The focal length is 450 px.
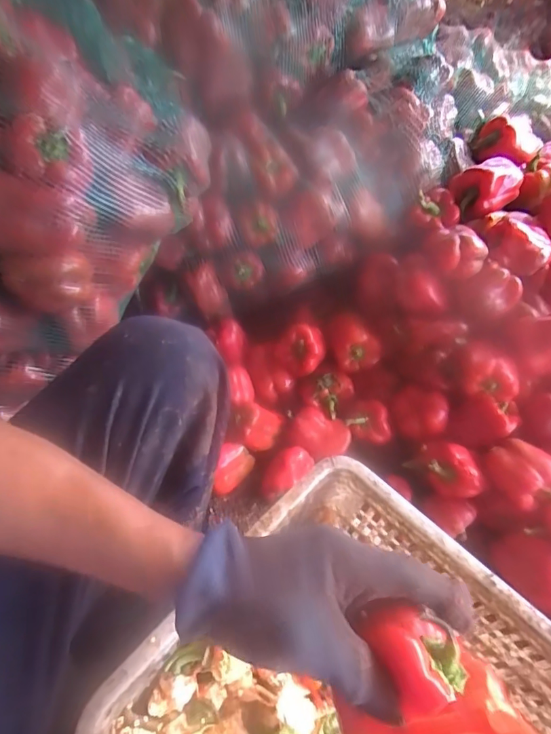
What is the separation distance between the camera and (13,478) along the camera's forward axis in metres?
0.307

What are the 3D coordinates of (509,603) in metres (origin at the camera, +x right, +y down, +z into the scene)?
(0.221, 0.223, 0.420)

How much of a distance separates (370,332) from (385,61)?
2.050ft

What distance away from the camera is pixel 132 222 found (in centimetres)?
66.2

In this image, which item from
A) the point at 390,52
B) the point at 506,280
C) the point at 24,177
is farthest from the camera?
the point at 390,52

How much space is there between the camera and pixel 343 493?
53.6 cm

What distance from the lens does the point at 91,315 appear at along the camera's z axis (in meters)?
0.680

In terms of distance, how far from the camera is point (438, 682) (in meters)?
0.235

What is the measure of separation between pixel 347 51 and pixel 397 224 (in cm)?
44.0

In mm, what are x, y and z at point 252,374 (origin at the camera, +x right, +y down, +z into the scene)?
(-46, 14, 880)

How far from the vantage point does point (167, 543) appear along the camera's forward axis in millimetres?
280

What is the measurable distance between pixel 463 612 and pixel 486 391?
0.514 m

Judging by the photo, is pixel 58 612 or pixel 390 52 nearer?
pixel 58 612

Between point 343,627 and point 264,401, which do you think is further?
point 264,401

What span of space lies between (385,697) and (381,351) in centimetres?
64.2

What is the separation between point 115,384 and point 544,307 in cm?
72.6

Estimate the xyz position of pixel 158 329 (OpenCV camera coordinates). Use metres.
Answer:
(-0.102, -0.033, 0.388)

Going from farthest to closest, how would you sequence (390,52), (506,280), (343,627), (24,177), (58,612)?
(390,52) > (506,280) > (24,177) > (58,612) > (343,627)

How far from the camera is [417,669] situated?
0.240m

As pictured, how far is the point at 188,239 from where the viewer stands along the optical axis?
90.4cm

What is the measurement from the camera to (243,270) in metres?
0.881

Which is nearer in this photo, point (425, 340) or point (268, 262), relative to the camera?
point (425, 340)

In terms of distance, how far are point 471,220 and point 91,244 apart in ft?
2.220
